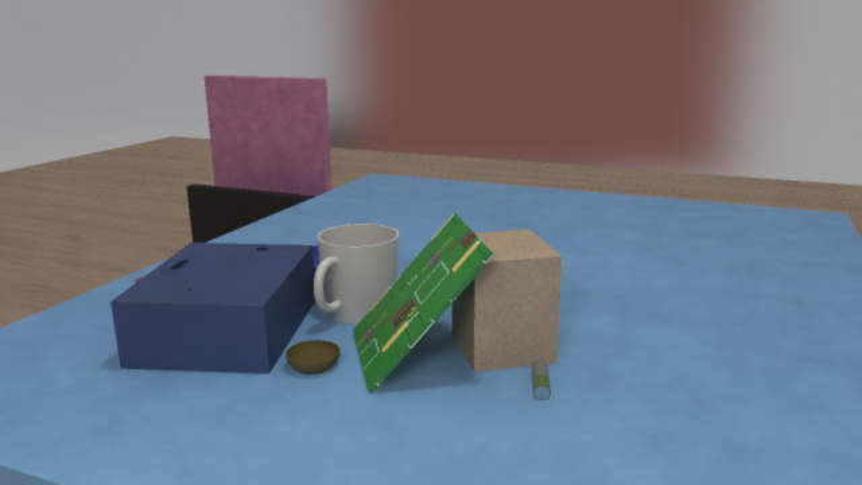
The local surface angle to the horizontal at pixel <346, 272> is 87 degrees.
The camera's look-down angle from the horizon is 17 degrees.
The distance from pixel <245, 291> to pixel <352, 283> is 12.1 cm.
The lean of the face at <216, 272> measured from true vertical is 90 degrees.
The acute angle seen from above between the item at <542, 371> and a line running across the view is 85 degrees.
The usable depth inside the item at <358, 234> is 8.2 cm.
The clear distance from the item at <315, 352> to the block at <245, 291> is 1.1 cm.
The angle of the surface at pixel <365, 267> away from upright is 2 degrees.
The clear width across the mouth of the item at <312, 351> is 4.9 cm.
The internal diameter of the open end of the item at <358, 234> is 8.5 cm.
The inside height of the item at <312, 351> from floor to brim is 1.2 cm.
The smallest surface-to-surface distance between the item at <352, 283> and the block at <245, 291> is 1.4 cm.
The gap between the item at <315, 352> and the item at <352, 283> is 4.8 cm.
